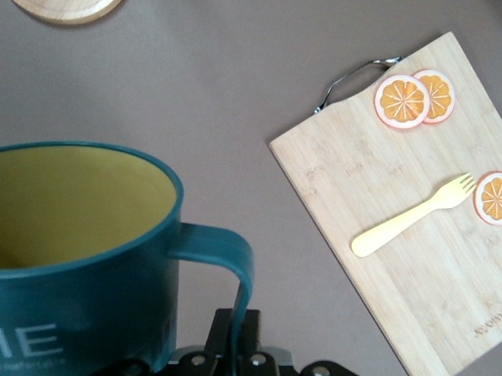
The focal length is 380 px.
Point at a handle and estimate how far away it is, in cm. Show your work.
Location: (373, 238)
Edge pixels: (354, 251), (429, 201)
Size in the image = √((429 − 354)² + (251 − 201)²) = 90 px
Actual size ≈ 9.9 cm
Distance from the camera = focal length × actual size ÷ size in the image = 380 × 9.9 ÷ 90 = 41.8 cm
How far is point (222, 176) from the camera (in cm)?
40.3
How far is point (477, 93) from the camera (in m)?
0.416
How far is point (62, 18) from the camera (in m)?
0.371
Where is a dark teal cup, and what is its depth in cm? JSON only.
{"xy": [67, 238], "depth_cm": 16.1}
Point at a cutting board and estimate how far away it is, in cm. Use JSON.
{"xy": [458, 281], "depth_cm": 42.0}
